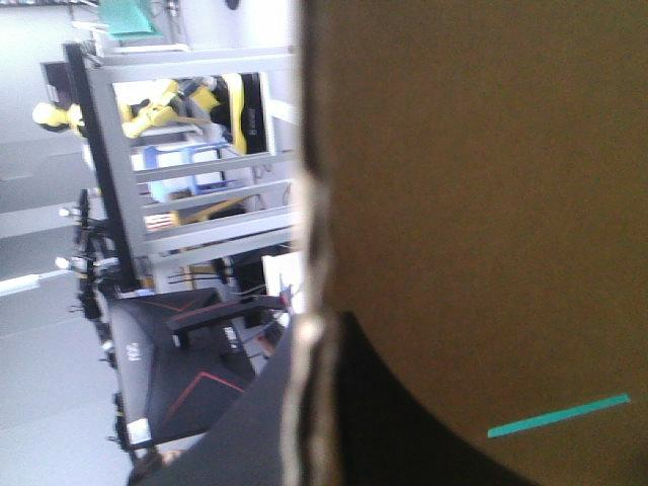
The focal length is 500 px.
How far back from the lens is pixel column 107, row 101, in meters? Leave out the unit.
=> 1.449
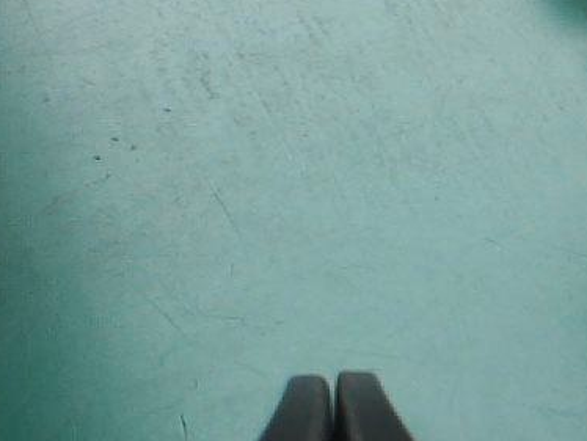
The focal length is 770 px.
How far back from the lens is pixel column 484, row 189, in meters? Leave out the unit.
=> 0.351
